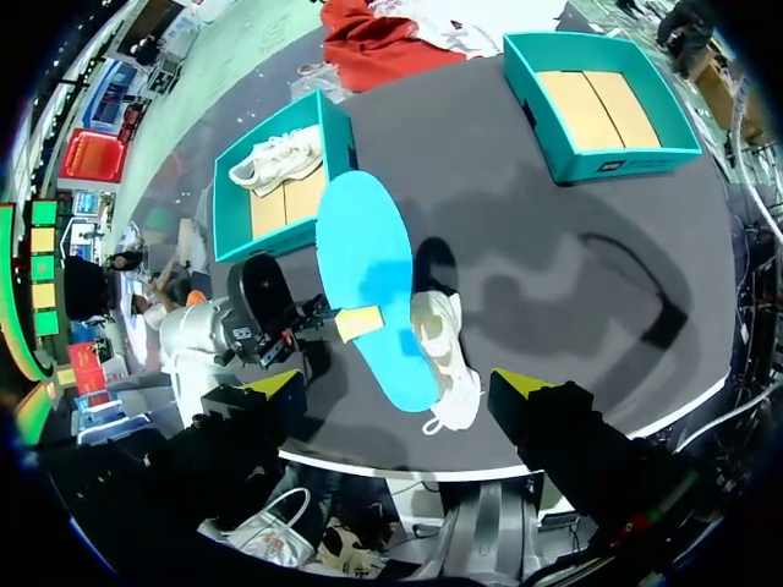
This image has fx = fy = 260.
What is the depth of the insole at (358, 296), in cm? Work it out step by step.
Physical size ≈ 7.9 cm
Edge pixels: (329, 302), (411, 286)
Size in the image = √((411 − 329)² + (302 − 286)²) = 84 px
Distance = focal length × physical size ÷ size in the image = 260 × 7.9 ÷ 84 = 24.5 cm
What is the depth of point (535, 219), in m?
0.43
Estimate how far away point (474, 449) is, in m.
0.49
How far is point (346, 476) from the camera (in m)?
1.42
